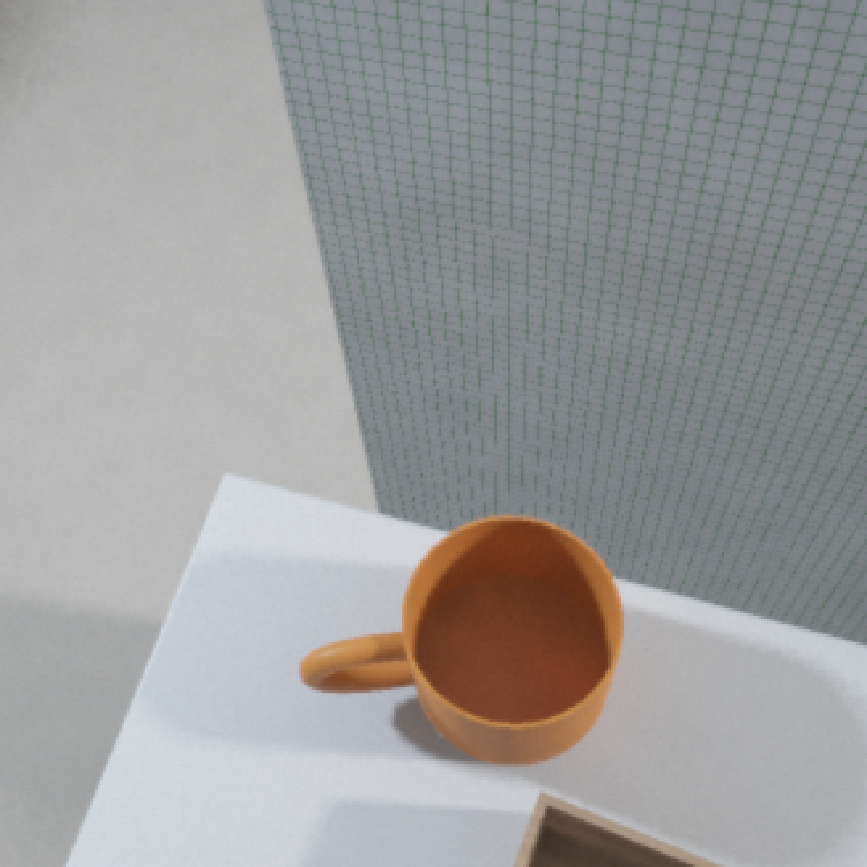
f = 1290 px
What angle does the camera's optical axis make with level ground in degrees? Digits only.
64

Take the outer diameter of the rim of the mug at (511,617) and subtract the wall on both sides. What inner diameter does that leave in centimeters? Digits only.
7

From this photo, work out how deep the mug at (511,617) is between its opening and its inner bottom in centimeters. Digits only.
5

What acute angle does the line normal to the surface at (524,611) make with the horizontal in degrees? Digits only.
90

